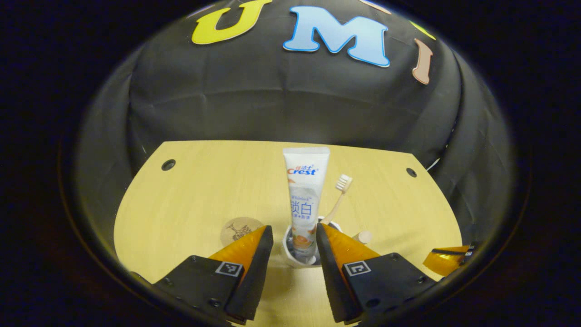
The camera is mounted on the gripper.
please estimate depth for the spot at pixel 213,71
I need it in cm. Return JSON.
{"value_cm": 32.8}

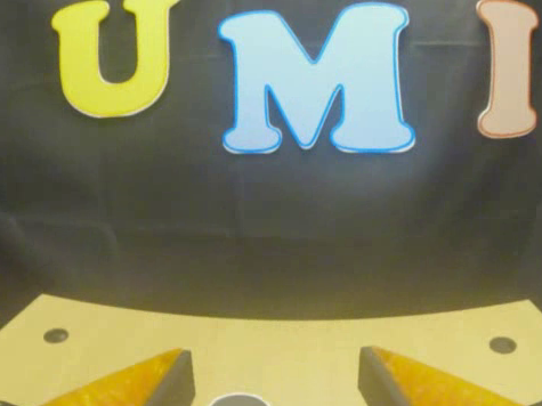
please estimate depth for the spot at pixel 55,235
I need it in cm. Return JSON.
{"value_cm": 78.4}

